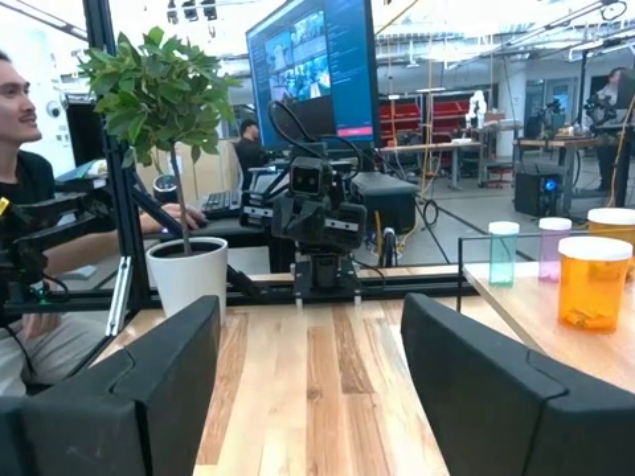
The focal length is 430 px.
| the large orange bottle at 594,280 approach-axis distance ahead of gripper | 18.9 cm |
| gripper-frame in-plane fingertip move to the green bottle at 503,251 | 22.0 cm right, 10.5 cm down |
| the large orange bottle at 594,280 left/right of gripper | Right |
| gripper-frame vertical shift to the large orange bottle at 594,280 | 8.3 cm down |
